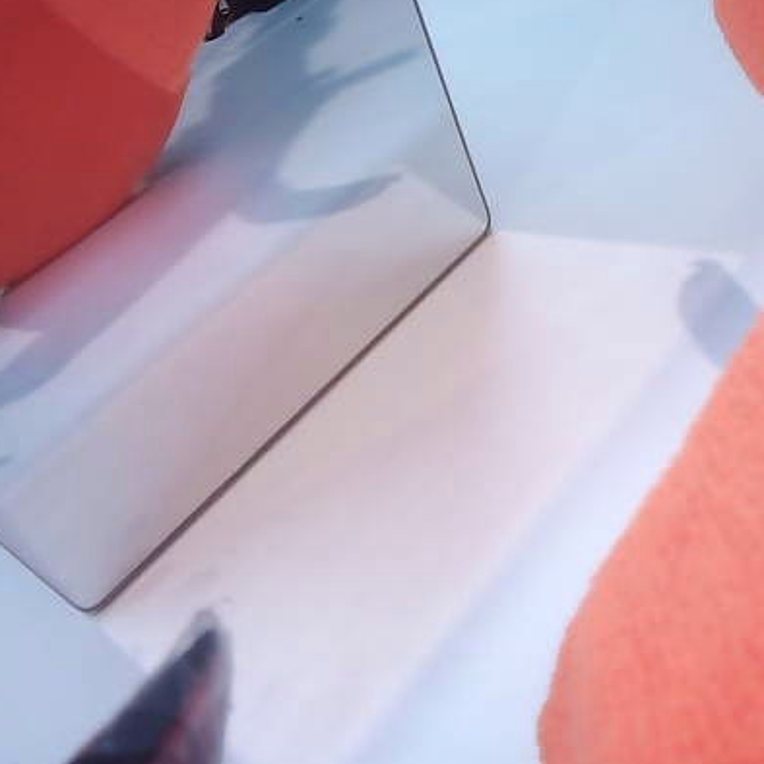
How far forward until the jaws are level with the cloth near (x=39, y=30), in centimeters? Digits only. 13.4
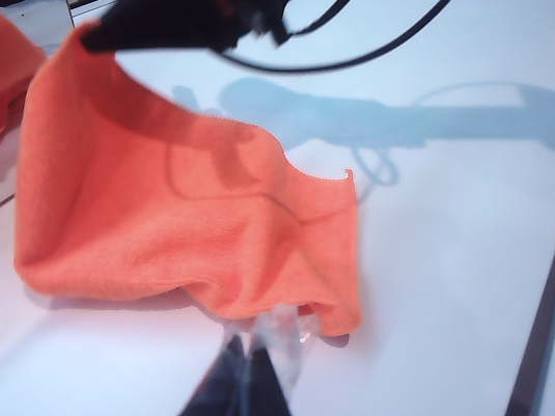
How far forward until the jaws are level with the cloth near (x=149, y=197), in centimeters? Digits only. 19.8
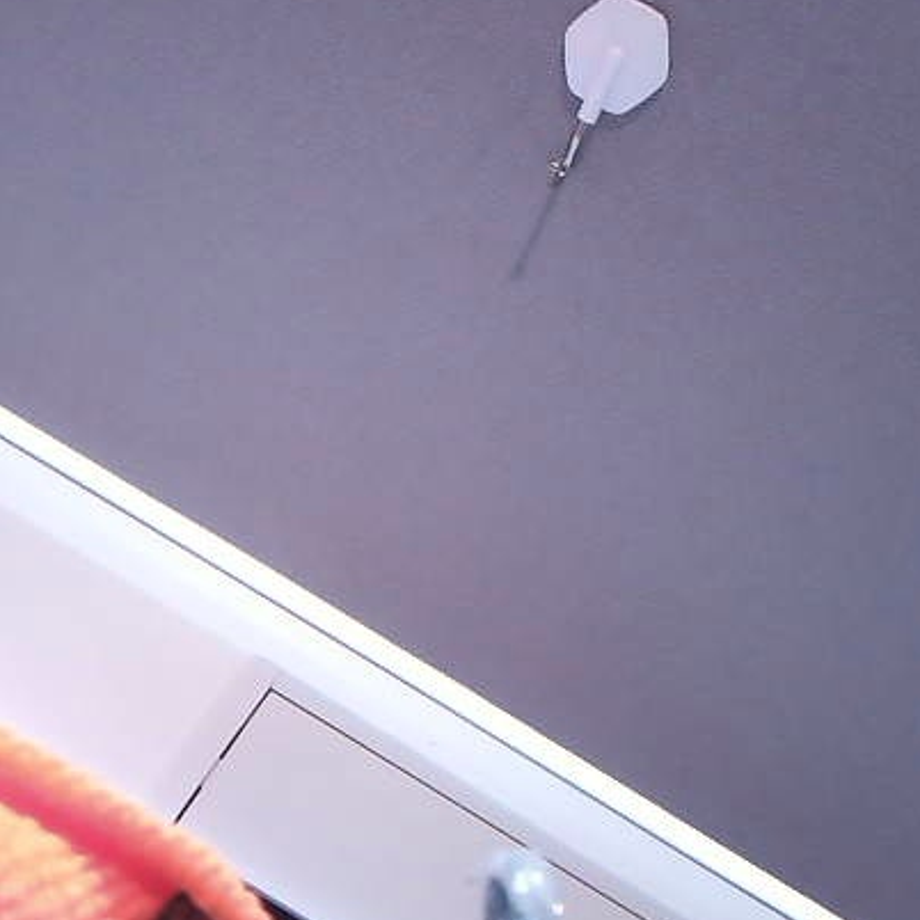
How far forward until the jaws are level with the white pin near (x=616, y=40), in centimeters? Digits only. 26.1
